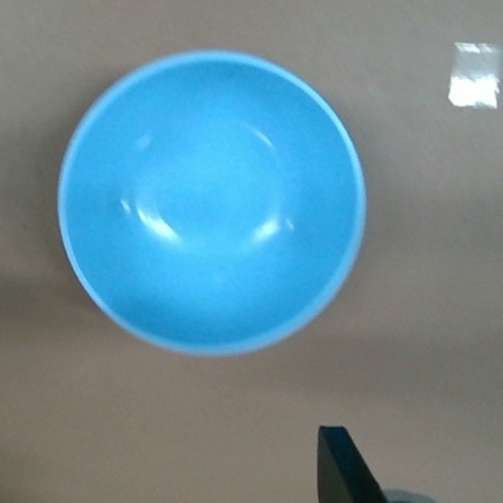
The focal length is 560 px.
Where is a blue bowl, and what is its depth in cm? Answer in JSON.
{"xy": [210, 202], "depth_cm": 28.8}
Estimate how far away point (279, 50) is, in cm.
28.4
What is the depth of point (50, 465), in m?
0.33
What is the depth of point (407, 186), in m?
0.30
